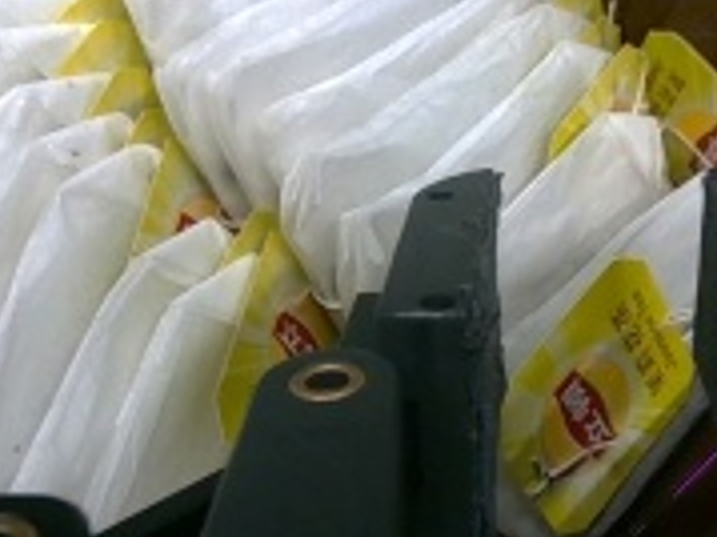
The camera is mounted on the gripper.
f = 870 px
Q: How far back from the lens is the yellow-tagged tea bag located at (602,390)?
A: 10.8 centimeters
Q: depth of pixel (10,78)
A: 12.1 centimeters
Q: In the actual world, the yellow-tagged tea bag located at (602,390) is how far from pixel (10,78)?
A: 8.5 centimeters
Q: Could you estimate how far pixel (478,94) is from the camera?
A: 11.7 centimeters
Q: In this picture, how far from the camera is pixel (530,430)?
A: 10.8 centimeters
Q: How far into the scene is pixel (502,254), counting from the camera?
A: 11.1 centimeters
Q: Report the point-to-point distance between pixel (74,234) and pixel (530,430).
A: 6.1 centimeters
